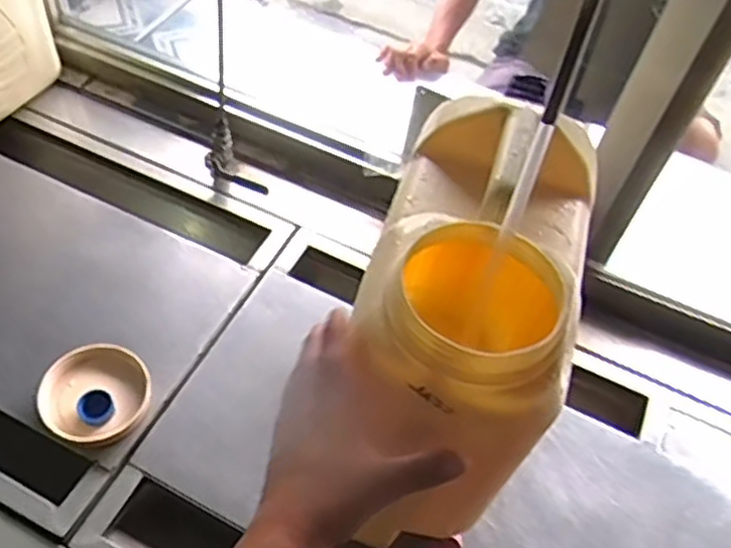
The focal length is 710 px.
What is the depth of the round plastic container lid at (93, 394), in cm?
86.7
